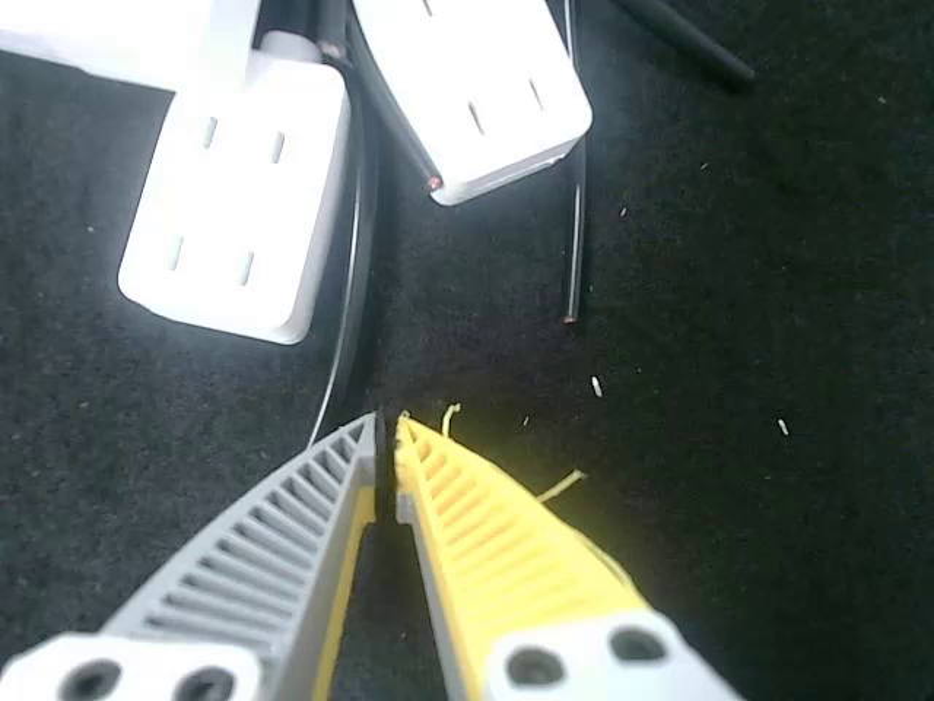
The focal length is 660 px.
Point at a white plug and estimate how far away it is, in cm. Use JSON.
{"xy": [228, 244], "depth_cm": 13.4}
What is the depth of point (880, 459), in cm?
15.9
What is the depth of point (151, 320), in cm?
15.1
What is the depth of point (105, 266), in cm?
15.2
